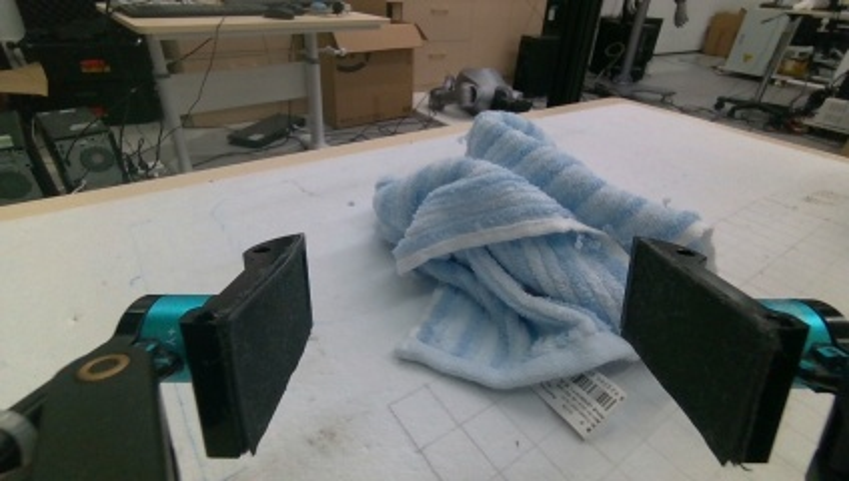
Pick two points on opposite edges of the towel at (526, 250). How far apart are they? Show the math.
Actual span: about 11.9 cm
Opposite edges: (457, 375), (576, 162)
Span in the image = sqrt((576 - 457)^2 + (375 - 162)^2) = 244 px
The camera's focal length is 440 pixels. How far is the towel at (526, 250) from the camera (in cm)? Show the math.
Depth = focal length * actual span / span in the image = 440 * 11.9 / 244 = 21.5 cm
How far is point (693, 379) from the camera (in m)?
0.076
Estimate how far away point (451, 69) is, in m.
2.941
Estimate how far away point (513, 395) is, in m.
0.193
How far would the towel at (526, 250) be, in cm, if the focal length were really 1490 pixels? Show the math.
Depth = focal length * actual span / span in the image = 1490 * 11.9 / 244 = 72.7 cm
